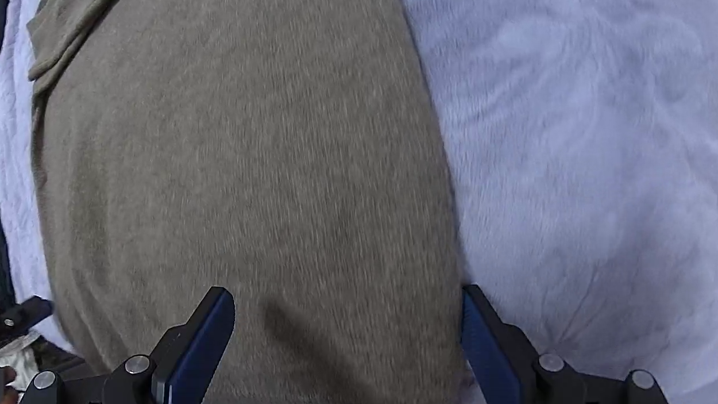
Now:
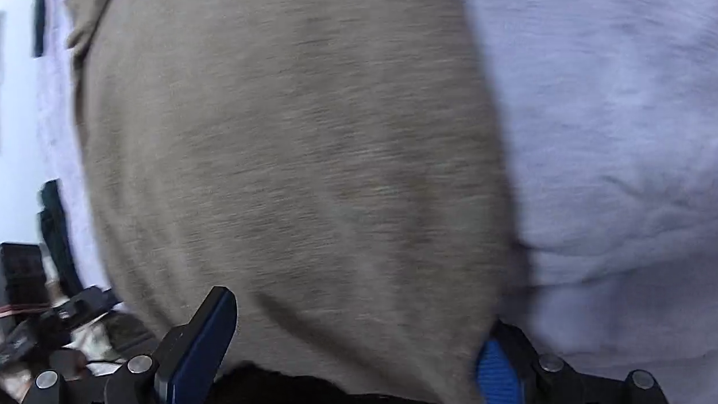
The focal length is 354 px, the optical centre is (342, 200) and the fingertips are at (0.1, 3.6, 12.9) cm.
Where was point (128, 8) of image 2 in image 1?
[103, 58]
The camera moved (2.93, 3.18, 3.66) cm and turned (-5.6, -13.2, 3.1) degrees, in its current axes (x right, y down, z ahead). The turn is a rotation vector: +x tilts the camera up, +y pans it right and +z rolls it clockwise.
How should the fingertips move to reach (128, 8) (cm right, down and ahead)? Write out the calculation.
In image 1: (103, 58)
Lens distortion: too large to triangulate
Depth by eye ~ 19.6 cm
Right of the camera ~ -15.8 cm
Down from the camera ~ -14.1 cm
From the fingertips = (right, down, depth) - fingertips = (-15.8, -14.1, 19.6) - (0.1, 3.6, 12.9) = (-15.9, -17.7, 6.7) cm
Would closing now pinch that exact spot? no
